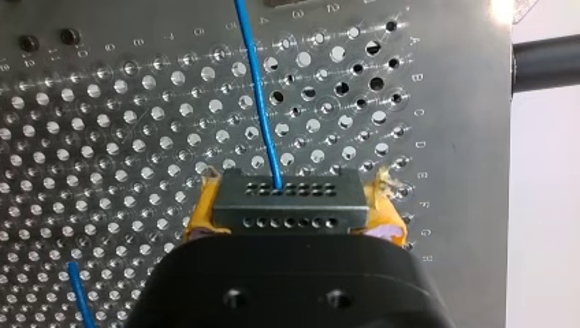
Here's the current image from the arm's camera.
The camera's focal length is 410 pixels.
Which object has the greater depth, the dark grey connector @ (287, 198) or point (244, 171)? -> Point (244, 171)
